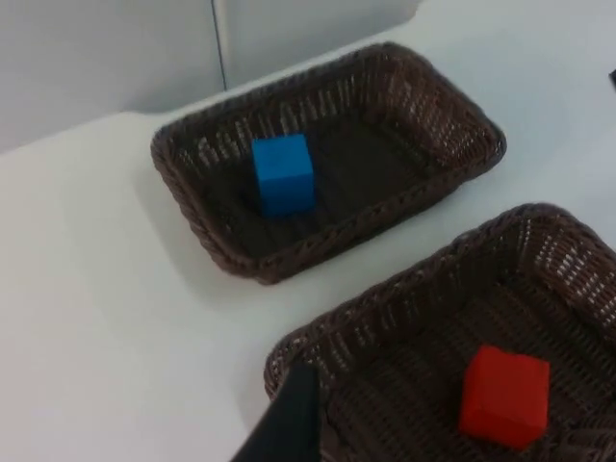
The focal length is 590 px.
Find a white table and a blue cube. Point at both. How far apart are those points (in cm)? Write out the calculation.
White table: pixel (107, 318), depth ≈ 51.2 cm
Blue cube: pixel (282, 172), depth ≈ 51.7 cm
Gap across the image ≈ 19.6 cm
Depth gap = 51.7 − 51.2 = 0.5 cm
Distance = √(gap across the image² + depth gap²) = √(19.6² + 0.5²) = 19.6 cm
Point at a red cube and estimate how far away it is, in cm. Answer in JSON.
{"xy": [502, 395], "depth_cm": 40.9}
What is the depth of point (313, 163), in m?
0.60
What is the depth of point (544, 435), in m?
0.44
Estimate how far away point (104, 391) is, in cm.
47.3
